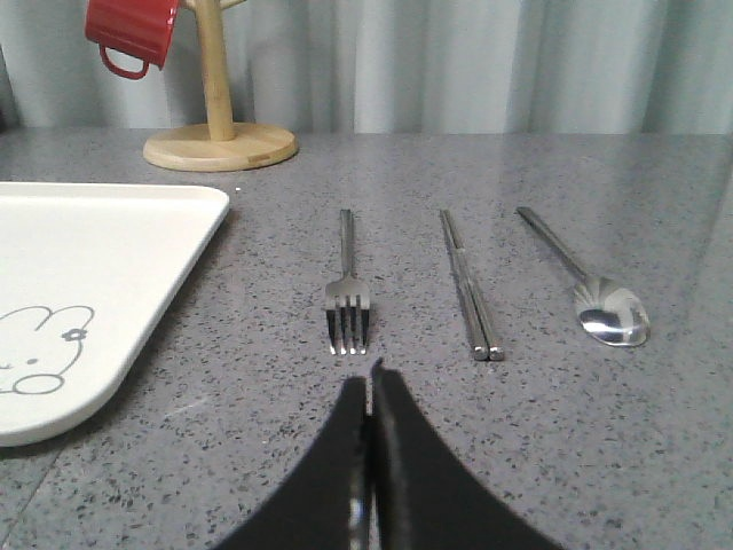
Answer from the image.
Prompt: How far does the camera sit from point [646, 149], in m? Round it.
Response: 0.60 metres

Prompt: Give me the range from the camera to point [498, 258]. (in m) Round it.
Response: 0.37 metres

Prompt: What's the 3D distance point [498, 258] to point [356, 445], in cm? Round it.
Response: 30 centimetres

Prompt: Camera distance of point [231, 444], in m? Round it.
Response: 0.22 metres

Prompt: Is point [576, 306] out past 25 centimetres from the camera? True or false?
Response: True

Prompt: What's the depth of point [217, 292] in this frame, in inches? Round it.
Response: 13 inches

